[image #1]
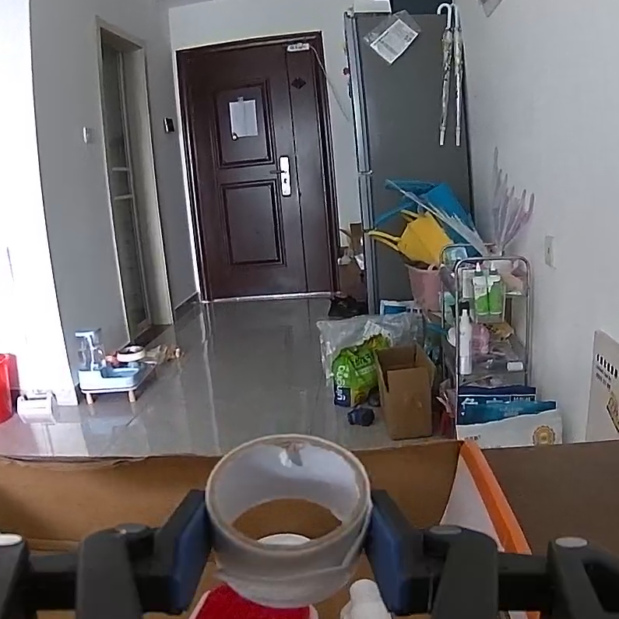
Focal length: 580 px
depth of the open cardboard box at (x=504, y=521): 226 mm
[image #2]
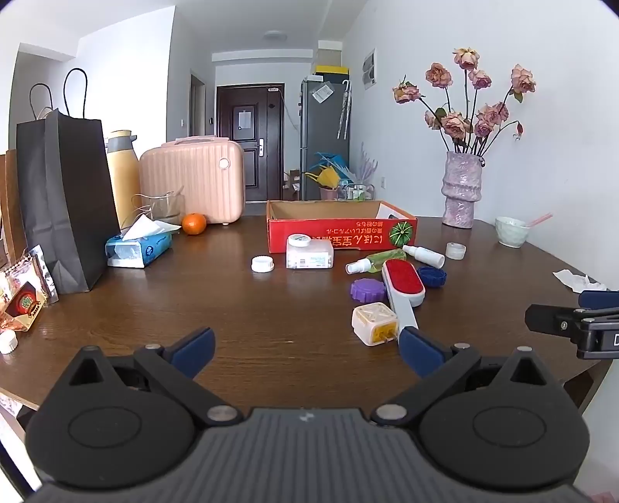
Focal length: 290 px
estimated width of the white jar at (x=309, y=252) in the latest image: 54 mm
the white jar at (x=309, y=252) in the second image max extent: 84 mm
